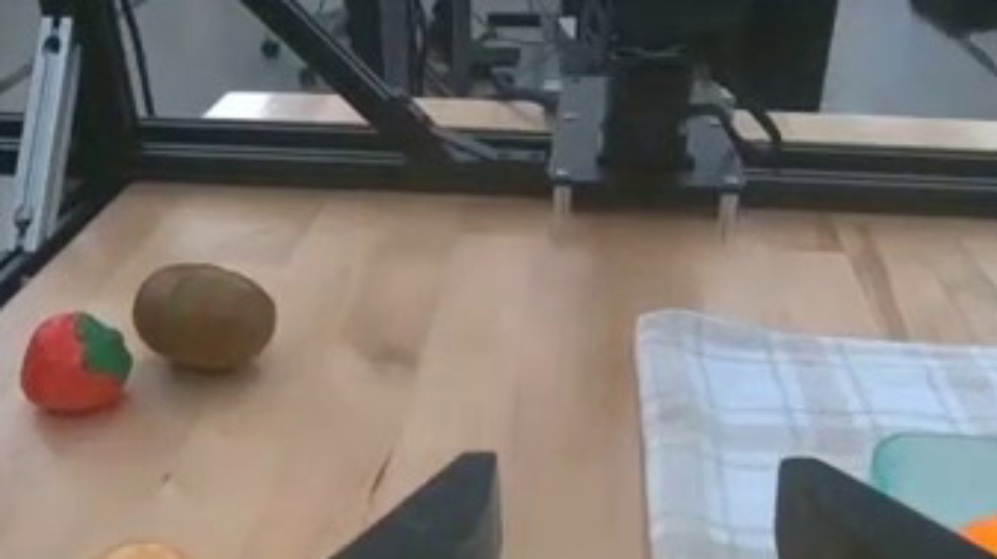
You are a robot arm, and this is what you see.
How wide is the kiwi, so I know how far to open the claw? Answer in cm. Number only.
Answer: 6.3
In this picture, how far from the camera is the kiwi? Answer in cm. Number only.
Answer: 43.8
